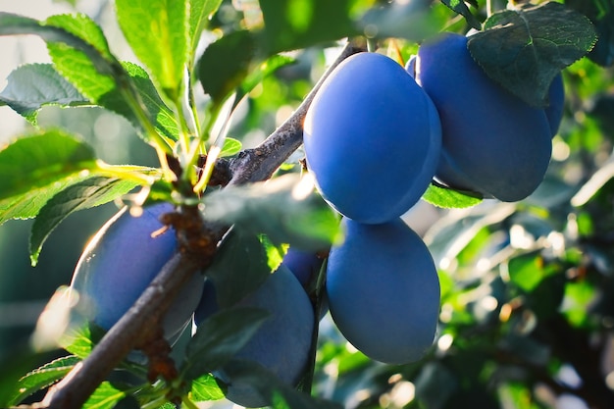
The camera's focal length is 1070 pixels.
Of the blue plum seen at (372, 139) and the green leaf seen at (277, 212), the one farther from the camera is the blue plum.
For the blue plum seen at (372, 139), the width is 0.041 metres.
Taking depth into account, the green leaf seen at (277, 212) and the blue plum seen at (372, 139) are 0.067 metres apart.
